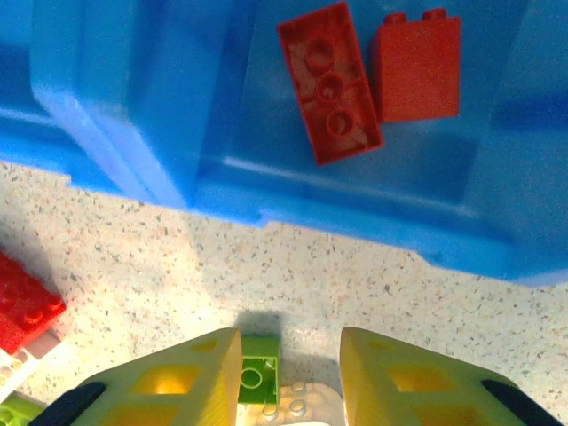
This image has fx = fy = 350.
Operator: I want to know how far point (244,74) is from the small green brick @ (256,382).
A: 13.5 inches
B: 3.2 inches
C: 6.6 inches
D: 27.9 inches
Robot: C
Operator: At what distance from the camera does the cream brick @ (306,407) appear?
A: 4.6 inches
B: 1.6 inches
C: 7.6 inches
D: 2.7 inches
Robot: C
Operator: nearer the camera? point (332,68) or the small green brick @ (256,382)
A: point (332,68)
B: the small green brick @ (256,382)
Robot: A
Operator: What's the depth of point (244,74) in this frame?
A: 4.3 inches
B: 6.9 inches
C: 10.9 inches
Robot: B
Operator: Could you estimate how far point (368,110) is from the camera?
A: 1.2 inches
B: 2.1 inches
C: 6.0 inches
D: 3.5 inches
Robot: C
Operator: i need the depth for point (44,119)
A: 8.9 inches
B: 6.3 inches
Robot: B
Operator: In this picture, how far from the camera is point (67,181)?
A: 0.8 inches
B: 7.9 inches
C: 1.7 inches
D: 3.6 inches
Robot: B
